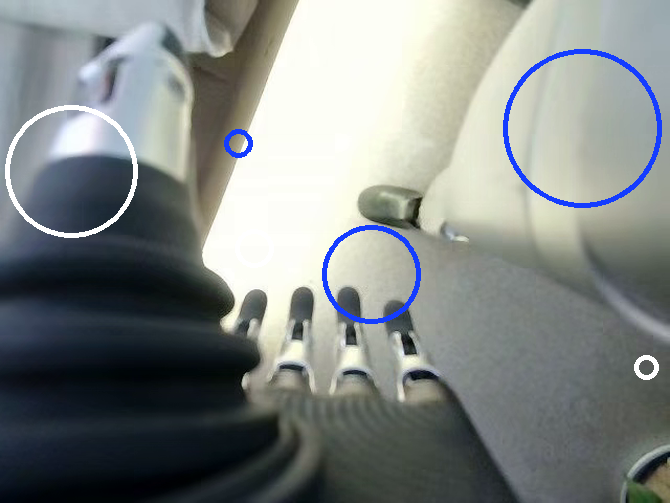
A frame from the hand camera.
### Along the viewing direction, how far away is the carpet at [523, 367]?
about 536 mm

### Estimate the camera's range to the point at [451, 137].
about 546 mm

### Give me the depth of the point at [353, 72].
about 569 mm

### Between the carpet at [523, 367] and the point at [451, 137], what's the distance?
about 387 mm

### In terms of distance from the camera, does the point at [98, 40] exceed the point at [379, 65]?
no

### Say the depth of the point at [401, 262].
about 571 mm

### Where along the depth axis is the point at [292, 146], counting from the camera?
about 592 mm

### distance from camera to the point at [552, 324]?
about 528 mm

